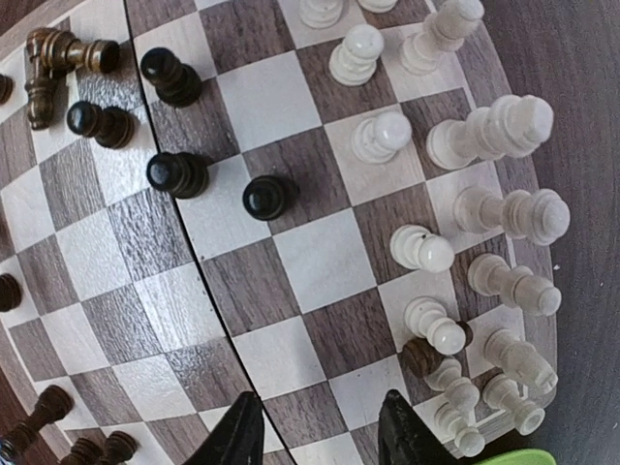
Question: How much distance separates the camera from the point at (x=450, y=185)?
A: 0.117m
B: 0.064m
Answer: A

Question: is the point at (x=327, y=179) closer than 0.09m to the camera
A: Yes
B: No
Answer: B

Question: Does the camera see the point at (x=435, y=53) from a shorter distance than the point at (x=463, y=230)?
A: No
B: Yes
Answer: B

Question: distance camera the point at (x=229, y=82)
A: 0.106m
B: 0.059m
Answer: A

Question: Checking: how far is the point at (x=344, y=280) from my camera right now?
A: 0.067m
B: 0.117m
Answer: B

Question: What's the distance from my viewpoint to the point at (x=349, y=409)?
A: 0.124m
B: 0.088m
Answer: A

